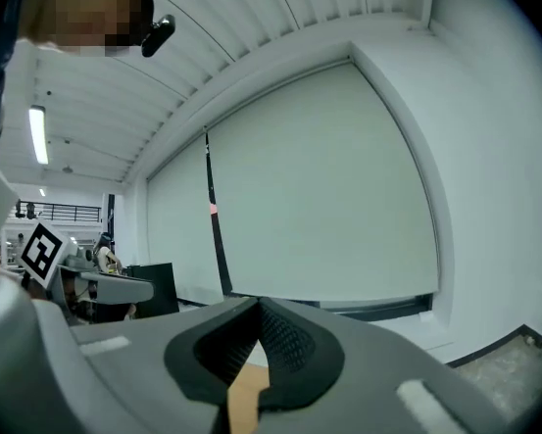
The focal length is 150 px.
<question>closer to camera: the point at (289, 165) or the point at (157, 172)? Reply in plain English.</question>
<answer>The point at (289, 165) is nearer the lens.</answer>
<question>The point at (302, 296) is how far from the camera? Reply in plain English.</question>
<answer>Somewhere near 1019 mm.</answer>
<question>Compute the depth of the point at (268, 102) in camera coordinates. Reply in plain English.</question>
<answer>The depth is 1210 mm.</answer>
